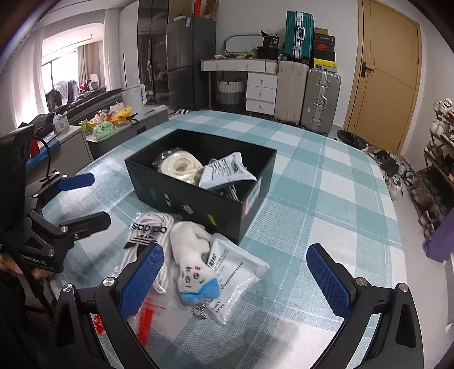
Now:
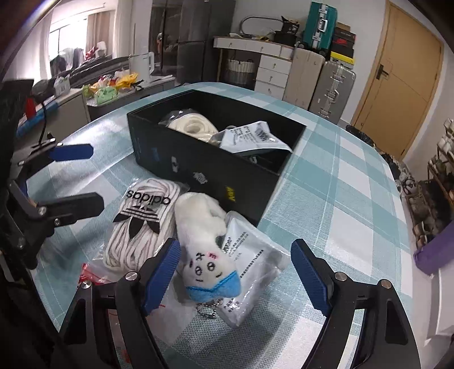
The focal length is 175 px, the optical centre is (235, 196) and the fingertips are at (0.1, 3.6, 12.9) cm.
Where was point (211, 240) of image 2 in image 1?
[197, 257]
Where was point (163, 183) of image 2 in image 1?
[160, 216]
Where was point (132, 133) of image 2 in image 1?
[131, 174]
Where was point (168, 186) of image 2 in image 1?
[164, 218]
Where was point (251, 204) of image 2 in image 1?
[228, 226]
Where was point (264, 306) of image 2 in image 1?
[247, 307]
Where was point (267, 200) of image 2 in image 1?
[239, 222]
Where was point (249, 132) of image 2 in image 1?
[226, 165]
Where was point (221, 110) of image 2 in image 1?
[203, 145]
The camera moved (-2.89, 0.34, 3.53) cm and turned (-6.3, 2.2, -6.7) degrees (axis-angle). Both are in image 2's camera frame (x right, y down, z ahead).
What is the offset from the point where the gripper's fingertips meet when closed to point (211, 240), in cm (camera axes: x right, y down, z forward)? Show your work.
Same point in image 1: (197, 257)
Lens distortion: too large to triangulate
Depth ~ 11.6 cm
Right of the camera = (x - centre x) * depth / focal length = (211 - 235) * 11.6 / 175 = -1.6 cm
Down from the camera = (y - centre y) * depth / focal length = (240 - 196) * 11.6 / 175 = 2.9 cm
From the fingertips = (right, down, depth) - fingertips = (-1.6, 2.9, 11.6) - (0.1, 3.6, 12.9) = (-1.7, -0.7, -1.3) cm
Between the fingers? yes
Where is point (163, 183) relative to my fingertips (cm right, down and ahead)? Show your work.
Same point in image 1: (160, 216)
Lens distortion: too large to triangulate
Depth ~ 15.3 cm
Right of the camera ~ -6.7 cm
Down from the camera ~ -1.2 cm
From the fingertips = (right, down, depth) - fingertips = (-6.7, -1.2, 15.3) - (0.1, 3.6, 12.9) = (-6.8, -4.8, 2.4) cm
Between the fingers? no
